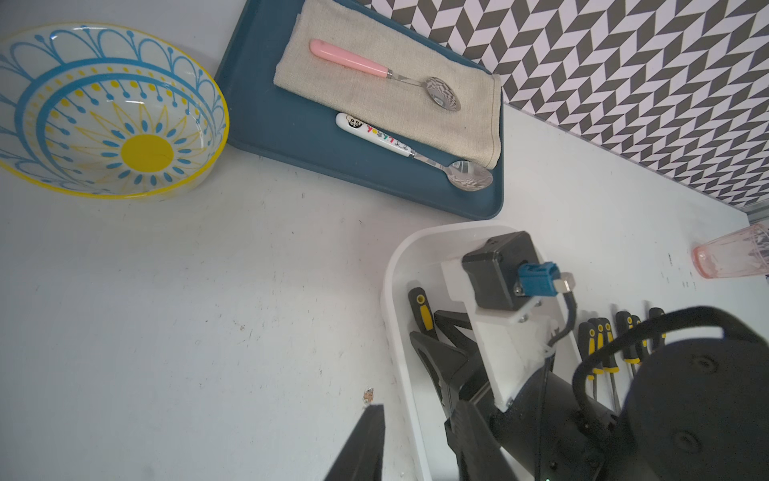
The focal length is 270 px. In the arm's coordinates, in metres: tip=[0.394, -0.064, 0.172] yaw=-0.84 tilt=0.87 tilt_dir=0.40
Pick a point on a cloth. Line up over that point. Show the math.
Cloth: at (396, 106)
Spot straight below the gripper: (335, 374)
Gap right in the image ≈ 0.048 m
Gap up in the image ≈ 0.282 m
Image right, in the arm's axes = (cos(yaw), sin(yaw)) = (cos(-0.84), sin(-0.84)) = (0.667, -0.745)
Image up, in the arm's axes = (-sin(yaw), cos(yaw)) = (0.745, 0.667)
Move = gap right × image right + gap up × image up = 0.048 × (0.667, -0.745) + 0.282 × (0.745, 0.667) = (0.242, 0.152) m
Target = tip + move = (0.394, -0.064) + (0.242, 0.152) = (0.636, 0.088) m
Length of the move = √(0.242² + 0.152²) = 0.286 m
Lined up before moving (within 0.02 m)? 0.286 ≥ 0.02, so no
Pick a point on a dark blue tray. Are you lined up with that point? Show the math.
Dark blue tray: at (270, 112)
Spot straight below the gripper: (335, 374)
Gap right in the image ≈ -0.087 m
Gap up in the image ≈ 0.240 m
Image right, in the arm's axes = (cos(yaw), sin(yaw)) = (cos(-0.84), sin(-0.84)) = (0.667, -0.745)
Image up, in the arm's axes = (-sin(yaw), cos(yaw)) = (0.745, 0.667)
Move = gap right × image right + gap up × image up = -0.087 × (0.667, -0.745) + 0.240 × (0.745, 0.667) = (0.121, 0.225) m
Target = tip + move = (0.394, -0.064) + (0.121, 0.225) = (0.515, 0.161) m
Length of the move = √(0.121² + 0.225²) = 0.255 m
Lined up (within 0.02 m)? 0.255 ≥ 0.02, so no
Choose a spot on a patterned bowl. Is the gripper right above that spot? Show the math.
Patterned bowl: at (116, 116)
Spot straight below the gripper: (335, 374)
Gap right in the image ≈ -0.198 m
Gap up in the image ≈ 0.194 m
Image right, in the arm's axes = (cos(yaw), sin(yaw)) = (cos(-0.84), sin(-0.84)) = (0.667, -0.745)
Image up, in the arm's axes = (-sin(yaw), cos(yaw)) = (0.745, 0.667)
Move = gap right × image right + gap up × image up = -0.198 × (0.667, -0.745) + 0.194 × (0.745, 0.667) = (0.012, 0.277) m
Target = tip + move = (0.394, -0.064) + (0.012, 0.277) = (0.406, 0.213) m
Length of the move = √(0.012² + 0.277²) = 0.277 m
Lined up (within 0.02 m)? 0.277 ≥ 0.02, so no
